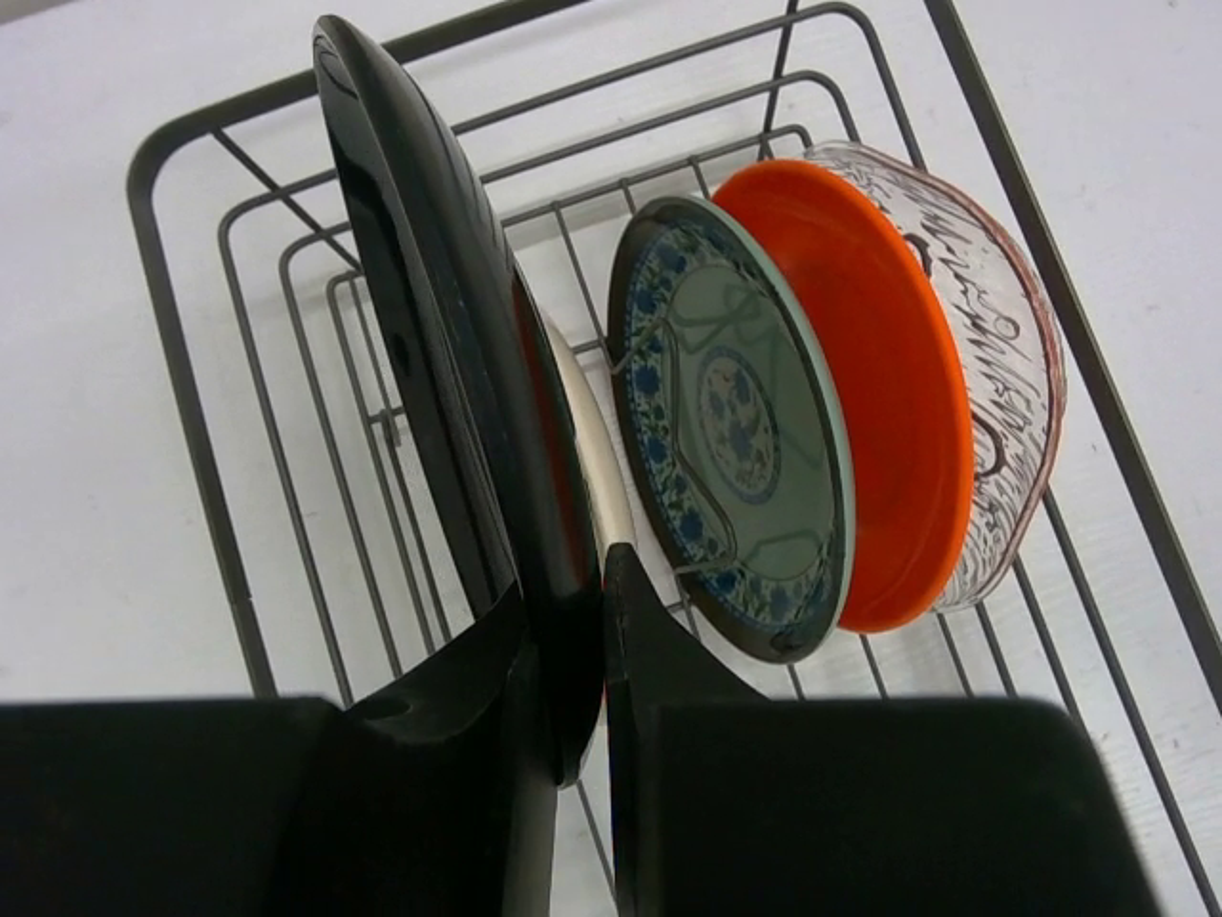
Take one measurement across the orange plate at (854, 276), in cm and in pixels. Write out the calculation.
True size ≈ 12.4 cm
Opposite edges: (801, 160), (932, 602)
Apparent size = sqrt((932 - 801)^2 + (602 - 160)^2) = 461 px
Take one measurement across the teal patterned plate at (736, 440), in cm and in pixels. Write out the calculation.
True size ≈ 14.0 cm
Opposite edges: (675, 199), (790, 659)
Apparent size = sqrt((790 - 675)^2 + (659 - 199)^2) = 474 px
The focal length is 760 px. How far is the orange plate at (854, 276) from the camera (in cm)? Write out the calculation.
Depth = focal length * true size / apparent size = 760 * 12.4 / 461 = 20.4 cm
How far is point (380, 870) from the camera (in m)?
0.037
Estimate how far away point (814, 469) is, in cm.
20.0
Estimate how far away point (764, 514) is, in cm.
24.4
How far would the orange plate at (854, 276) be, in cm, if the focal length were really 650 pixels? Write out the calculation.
Depth = focal length * true size / apparent size = 650 * 12.4 / 461 = 17.5 cm
